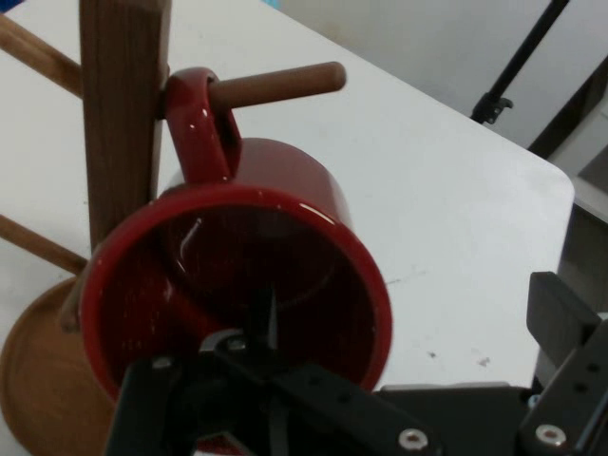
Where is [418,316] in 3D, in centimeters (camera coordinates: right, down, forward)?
(9.5, 7.5, 47.8)

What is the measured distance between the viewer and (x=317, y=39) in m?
0.662

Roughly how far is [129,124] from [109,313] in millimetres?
61

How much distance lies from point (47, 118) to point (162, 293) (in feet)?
1.074

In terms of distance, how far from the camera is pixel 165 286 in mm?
228

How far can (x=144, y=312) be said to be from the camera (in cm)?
21.1

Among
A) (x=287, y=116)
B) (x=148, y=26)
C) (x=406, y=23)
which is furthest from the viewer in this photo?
(x=406, y=23)

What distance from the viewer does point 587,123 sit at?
106.4 cm

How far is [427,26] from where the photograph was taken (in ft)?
3.426

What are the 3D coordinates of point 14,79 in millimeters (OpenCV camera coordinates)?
(-249, -128, 499)

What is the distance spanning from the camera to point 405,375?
1.455 feet

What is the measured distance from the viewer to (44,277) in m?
0.407

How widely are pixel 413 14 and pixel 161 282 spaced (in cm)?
94.0

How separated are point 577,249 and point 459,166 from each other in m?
0.928

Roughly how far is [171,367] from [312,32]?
594 millimetres

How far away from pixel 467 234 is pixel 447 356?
13.8 cm

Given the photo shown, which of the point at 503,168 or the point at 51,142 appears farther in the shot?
the point at 503,168

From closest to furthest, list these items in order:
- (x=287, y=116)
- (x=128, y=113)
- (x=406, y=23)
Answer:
(x=128, y=113) → (x=287, y=116) → (x=406, y=23)

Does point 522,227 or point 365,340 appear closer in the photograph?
point 365,340

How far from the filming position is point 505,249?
0.553 metres

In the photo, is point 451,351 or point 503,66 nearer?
point 451,351

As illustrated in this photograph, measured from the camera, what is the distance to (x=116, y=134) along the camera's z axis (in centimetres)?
18.9

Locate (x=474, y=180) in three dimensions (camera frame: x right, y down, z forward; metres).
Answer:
(0.177, -0.048, 0.601)
